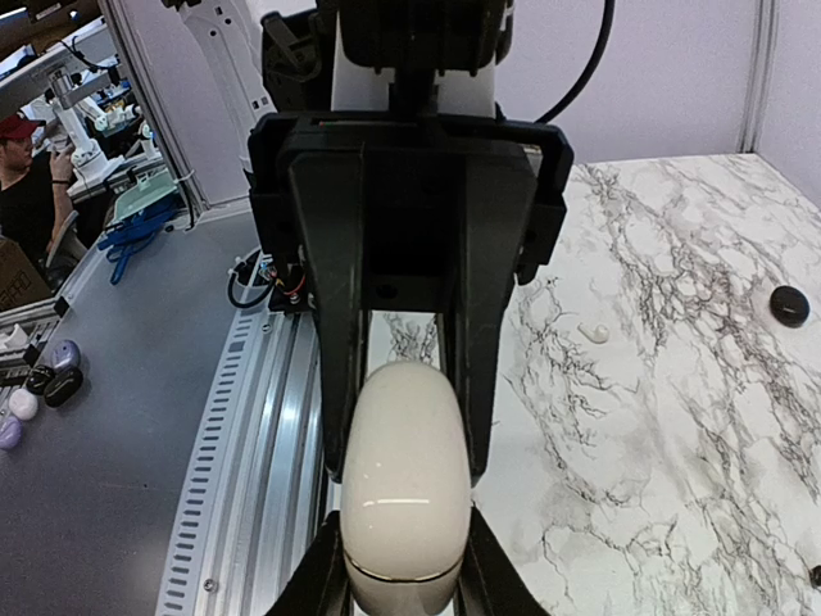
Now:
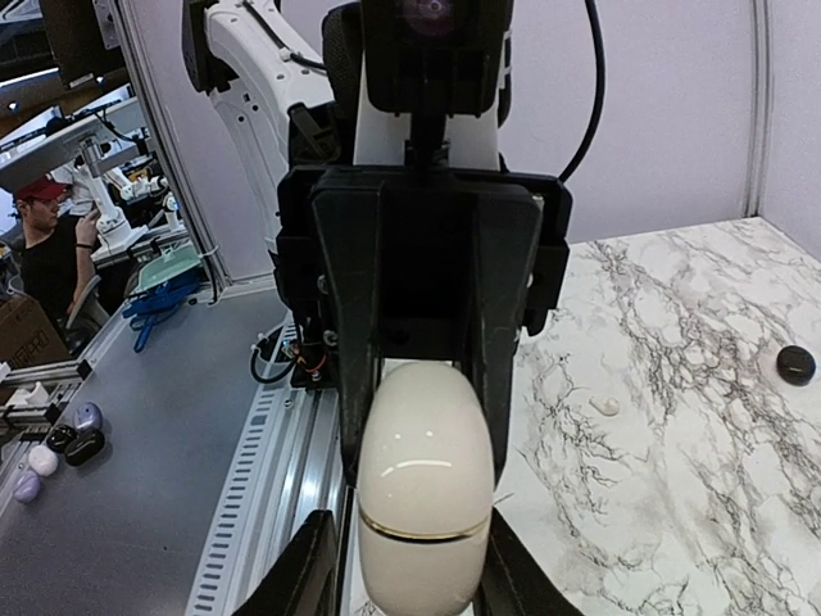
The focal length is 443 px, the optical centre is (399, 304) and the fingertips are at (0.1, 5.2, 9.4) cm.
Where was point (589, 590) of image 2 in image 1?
[576, 526]
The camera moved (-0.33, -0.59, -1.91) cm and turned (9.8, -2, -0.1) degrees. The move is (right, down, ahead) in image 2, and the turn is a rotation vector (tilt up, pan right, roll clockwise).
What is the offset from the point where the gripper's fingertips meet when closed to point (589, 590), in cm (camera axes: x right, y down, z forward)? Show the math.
Match in image 1: (576, 526)
Lens distortion: too large to triangulate
Depth ≈ 25.0 cm
Right of the camera ≈ 13.5 cm
Down from the camera ≈ 20.4 cm
Offset = (right, down, depth) - fingertips = (13.5, 20.4, 25.0) - (0.1, 5.2, 9.4) = (13.4, 15.2, 15.6) cm
Between the fingers? no
